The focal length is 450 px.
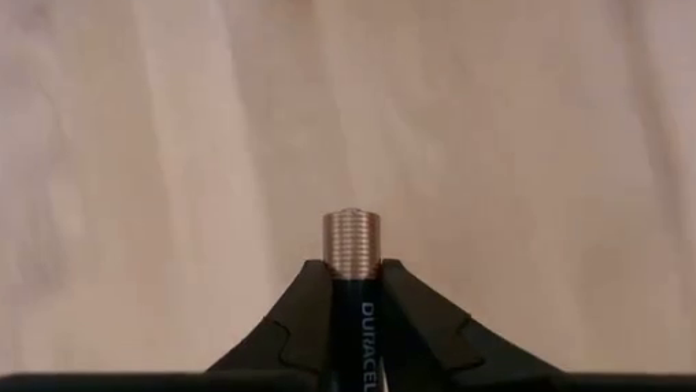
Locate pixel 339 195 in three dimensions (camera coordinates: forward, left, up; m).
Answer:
(0.213, 0.005, 0.000)

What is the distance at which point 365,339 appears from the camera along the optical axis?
9.2 cm

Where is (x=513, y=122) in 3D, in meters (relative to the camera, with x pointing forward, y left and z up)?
(0.212, -0.076, 0.034)

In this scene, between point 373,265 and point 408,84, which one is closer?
point 373,265

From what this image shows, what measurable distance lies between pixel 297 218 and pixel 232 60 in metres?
0.085

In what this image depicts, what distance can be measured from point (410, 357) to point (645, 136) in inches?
7.47

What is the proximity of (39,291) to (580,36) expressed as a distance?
0.293m

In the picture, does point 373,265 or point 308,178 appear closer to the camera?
point 373,265

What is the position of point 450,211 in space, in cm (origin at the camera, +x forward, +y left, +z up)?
(21.0, -4.7, -0.7)

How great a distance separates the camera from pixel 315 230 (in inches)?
8.34

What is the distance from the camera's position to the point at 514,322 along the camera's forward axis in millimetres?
206

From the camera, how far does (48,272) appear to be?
215 mm

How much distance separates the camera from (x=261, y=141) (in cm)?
21.6

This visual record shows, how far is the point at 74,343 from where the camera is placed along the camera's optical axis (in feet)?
0.697

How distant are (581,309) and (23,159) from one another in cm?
28.3

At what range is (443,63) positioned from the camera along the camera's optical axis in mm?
215

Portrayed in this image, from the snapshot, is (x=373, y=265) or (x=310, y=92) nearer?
(x=373, y=265)

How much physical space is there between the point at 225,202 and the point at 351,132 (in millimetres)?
70

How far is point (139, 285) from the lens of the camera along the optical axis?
0.213 meters

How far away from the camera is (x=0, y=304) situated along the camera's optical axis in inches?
8.46

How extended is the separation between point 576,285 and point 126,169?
0.222m
